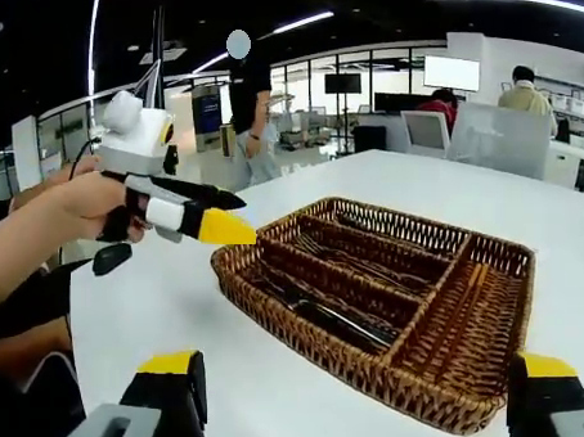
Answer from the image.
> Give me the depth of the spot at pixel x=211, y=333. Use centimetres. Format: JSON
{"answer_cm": 28.8}
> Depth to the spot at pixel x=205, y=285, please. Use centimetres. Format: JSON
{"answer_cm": 37.6}
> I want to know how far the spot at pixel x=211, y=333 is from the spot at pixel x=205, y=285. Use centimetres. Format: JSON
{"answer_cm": 10.0}
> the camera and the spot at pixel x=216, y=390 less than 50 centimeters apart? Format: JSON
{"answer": true}
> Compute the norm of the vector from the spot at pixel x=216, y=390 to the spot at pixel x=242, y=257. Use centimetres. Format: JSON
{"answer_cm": 19.8}
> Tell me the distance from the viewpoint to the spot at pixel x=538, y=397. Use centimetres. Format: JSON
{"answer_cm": 4.0}
